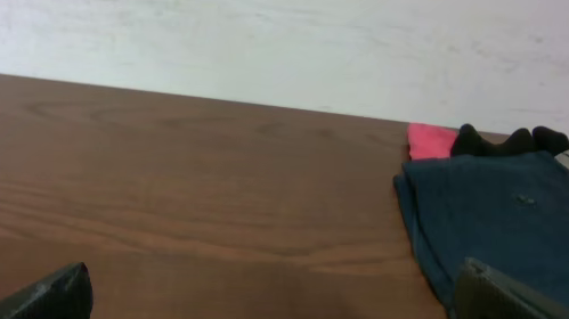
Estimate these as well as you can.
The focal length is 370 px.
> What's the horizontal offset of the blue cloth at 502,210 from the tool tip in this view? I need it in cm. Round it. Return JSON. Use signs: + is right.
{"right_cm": 22}
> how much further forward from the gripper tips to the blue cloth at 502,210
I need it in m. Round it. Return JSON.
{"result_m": 0.23}
